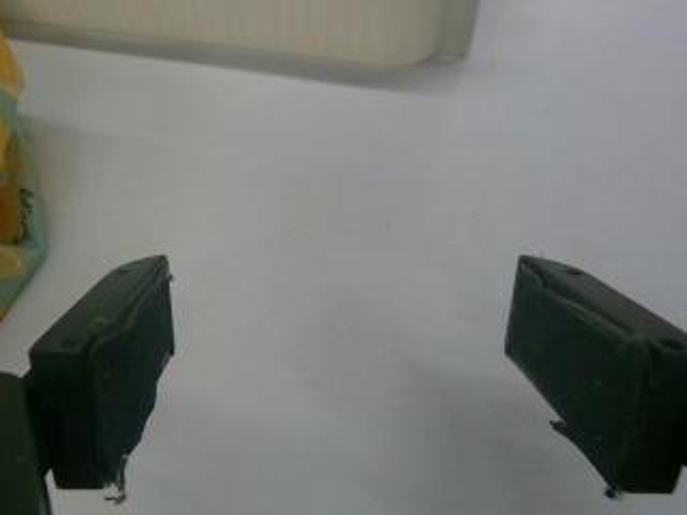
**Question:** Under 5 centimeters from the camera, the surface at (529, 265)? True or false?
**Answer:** False.

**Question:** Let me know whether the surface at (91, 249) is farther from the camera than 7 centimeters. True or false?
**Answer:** True.

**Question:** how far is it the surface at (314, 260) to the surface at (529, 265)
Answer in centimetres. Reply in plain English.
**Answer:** I get 7.5 centimeters.

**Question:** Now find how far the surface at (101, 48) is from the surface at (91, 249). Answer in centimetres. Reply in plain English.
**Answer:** 12.7 centimeters or so.

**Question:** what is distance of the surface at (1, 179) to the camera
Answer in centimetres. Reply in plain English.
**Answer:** Estimated at 15.6 centimeters.

